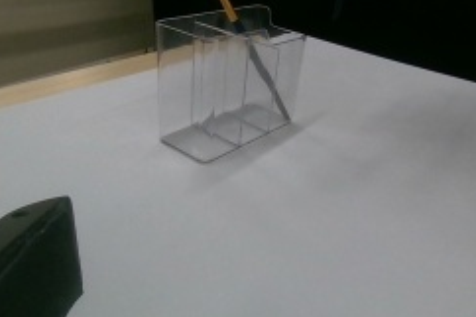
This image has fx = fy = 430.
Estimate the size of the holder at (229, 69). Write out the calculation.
Actual size ≈ 11.4 cm
Opposite edges: (229, 23), (233, 149)
Apparent size = √((233 - 229)² + (149 - 23)²) = 126 px
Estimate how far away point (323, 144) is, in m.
0.392
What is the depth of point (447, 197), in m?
0.335
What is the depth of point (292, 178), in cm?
34.0
